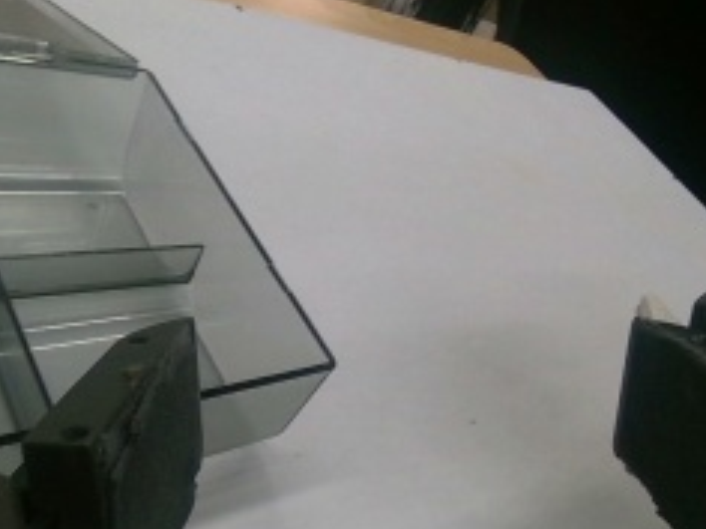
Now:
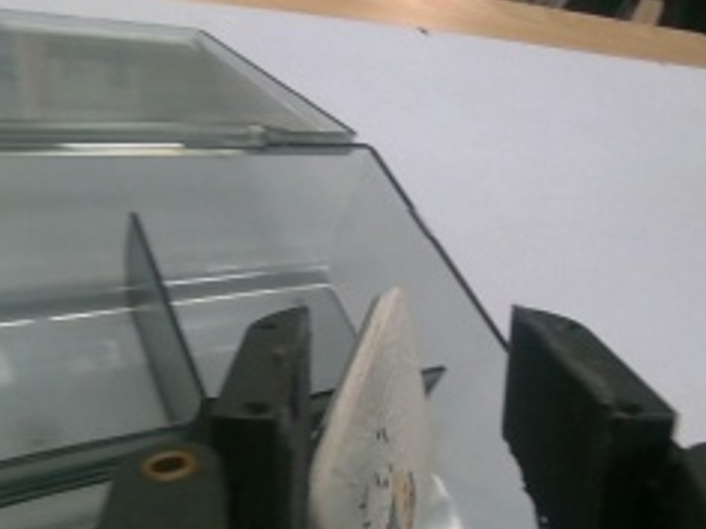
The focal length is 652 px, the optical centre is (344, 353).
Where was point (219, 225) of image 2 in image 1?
[15, 130]
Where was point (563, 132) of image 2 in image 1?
[358, 102]
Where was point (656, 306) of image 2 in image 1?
[417, 239]
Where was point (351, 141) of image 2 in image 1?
[132, 66]
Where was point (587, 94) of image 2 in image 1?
[385, 75]
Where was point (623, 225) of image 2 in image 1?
[399, 178]
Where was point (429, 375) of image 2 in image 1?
[190, 249]
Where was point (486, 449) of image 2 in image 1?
[231, 305]
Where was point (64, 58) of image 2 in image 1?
out of view
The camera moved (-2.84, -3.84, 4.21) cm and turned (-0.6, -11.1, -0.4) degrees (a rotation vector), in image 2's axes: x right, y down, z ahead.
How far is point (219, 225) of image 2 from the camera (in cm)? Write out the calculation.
Same point in image 1: (15, 130)
Lens distortion: small
With the camera's turn undone = (15, 130) rotated by (0.6, 11.1, 0.4) degrees = (162, 137)
Shift in y = 137 - 225 = -88 px
Pixels from centre = 137 - 353 = -216 px
Depth = (focal length * move down - pixels from centre * move ahead) / shift = (652 * (-3.84) - (-216) * 4.21) / (-88) = (-2503.68 - (-909.36)) / (-88) = -1594.32 / (-88) = 18.1 cm
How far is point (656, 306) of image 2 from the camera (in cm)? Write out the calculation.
Same point in image 1: (417, 239)
Lens distortion: small
With the camera's turn undone = (417, 239) rotated by (0.6, 11.1, 0.4) degrees = (551, 228)
Shift in x = 551 - 656 = -105 px
Pixels from centre = 551 - 344 = 207 px
Depth = (focal length * move right - pixels from centre * move ahead) / shift = (652 * (-2.84) - 207 * 4.21) / (-105) = (-1851.68 - 871.47) / (-105) = -2723.15 / (-105) = 25.9 cm
